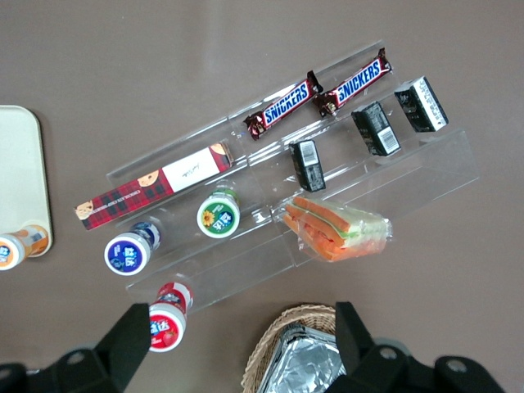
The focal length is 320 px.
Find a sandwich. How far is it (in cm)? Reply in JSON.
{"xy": [336, 227], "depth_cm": 33.6}
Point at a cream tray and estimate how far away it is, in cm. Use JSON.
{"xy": [20, 164], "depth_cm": 55.0}
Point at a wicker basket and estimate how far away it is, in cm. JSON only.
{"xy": [315, 360], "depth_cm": 57.6}
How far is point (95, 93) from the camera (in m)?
0.539
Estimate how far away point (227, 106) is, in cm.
55.1
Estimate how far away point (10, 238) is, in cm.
49.5
